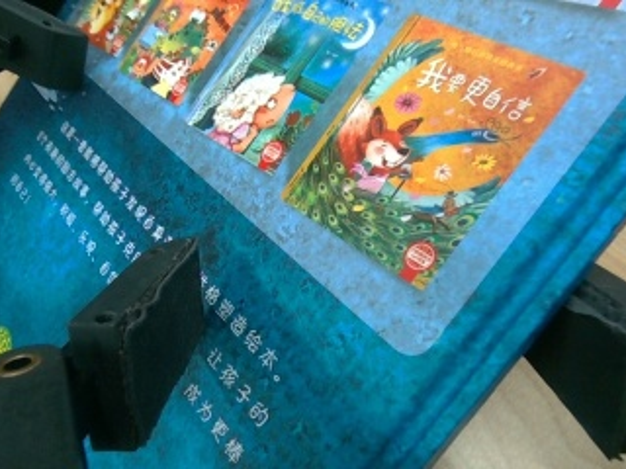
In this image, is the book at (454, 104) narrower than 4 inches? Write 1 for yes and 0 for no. 1
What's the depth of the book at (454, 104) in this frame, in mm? 76
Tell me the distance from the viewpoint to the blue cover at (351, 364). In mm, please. 75
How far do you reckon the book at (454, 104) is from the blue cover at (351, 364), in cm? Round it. 5
